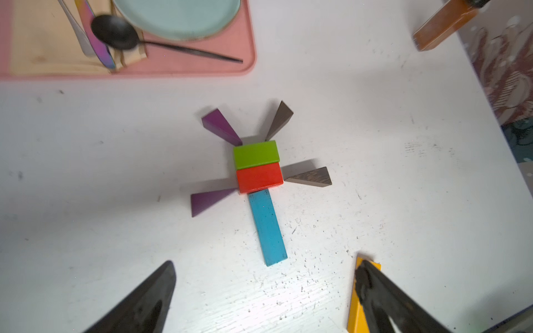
Do we move right or left to line up with the green brick @ column 256, row 154? left
Where's the brown wedges @ column 310, row 177 relative to the claw, left or right? right
Depth to the brown wedges @ column 310, row 177, please. Give it in centimetres. Just the number. 26.2
How far should the end effector advance along its axis to be level with the green brick @ column 256, row 154? Give it in centimetres. Just the number. 17.0
